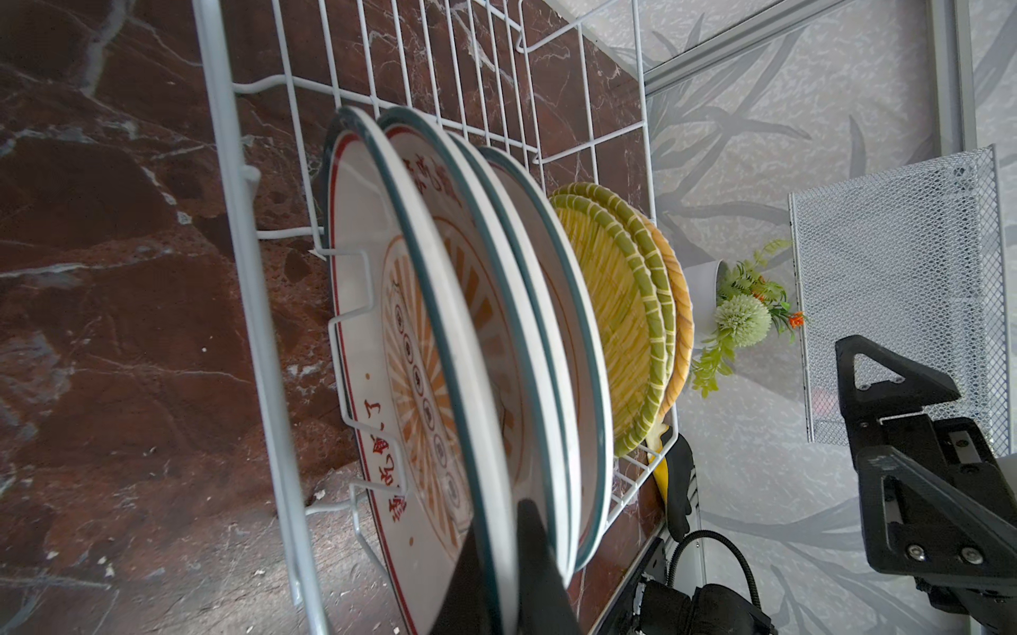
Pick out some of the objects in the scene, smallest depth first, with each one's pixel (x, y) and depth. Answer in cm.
1. green woven plate: [624, 299], 20.4 cm
2. green woven plate: [631, 219], 20.7 cm
3. potted artificial flower: [748, 304], 45.7 cm

